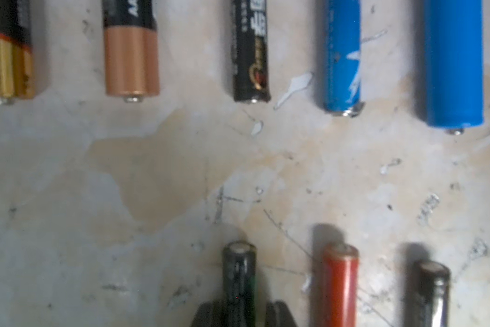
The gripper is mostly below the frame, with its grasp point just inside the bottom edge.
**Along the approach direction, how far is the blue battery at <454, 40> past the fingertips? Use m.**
0.025

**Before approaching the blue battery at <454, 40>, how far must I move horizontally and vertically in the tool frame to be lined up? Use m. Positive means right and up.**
[0.055, 0.072]

